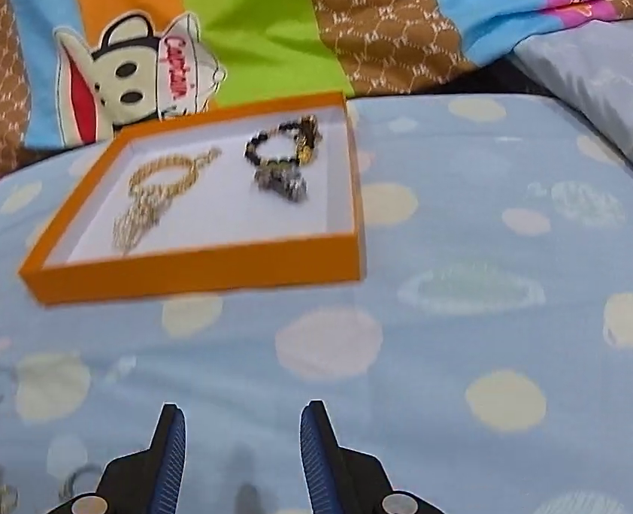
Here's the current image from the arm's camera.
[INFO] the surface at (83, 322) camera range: 10 inches
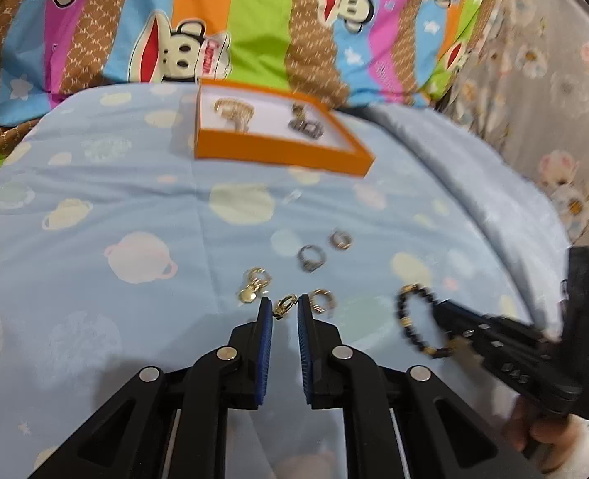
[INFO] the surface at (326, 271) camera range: 8 inches
